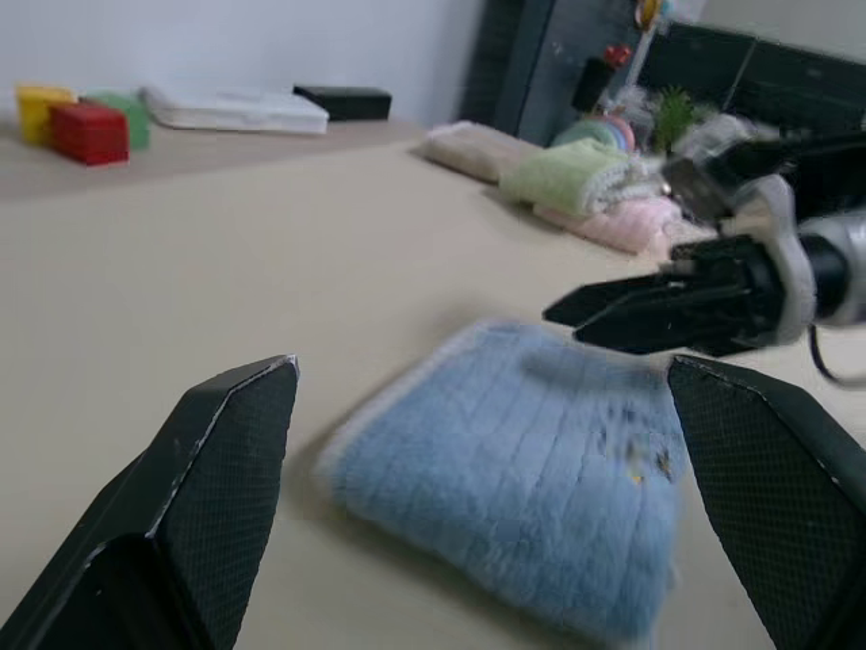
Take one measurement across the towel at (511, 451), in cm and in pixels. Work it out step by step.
Actual size ≈ 12.4 cm
Opposite edges: (387, 389), (674, 532)
Apparent size = sqrt((674 - 387)^2 + (532 - 389)^2) = 321 px
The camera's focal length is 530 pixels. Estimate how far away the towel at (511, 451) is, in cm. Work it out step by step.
Distance = focal length * actual size / apparent size = 530 * 12.4 / 321 = 20.5 cm
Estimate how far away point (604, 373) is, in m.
0.270
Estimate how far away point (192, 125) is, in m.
0.562
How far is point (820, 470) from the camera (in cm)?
6.3
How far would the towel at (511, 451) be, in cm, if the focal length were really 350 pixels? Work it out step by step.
Distance = focal length * actual size / apparent size = 350 * 12.4 / 321 = 13.5 cm
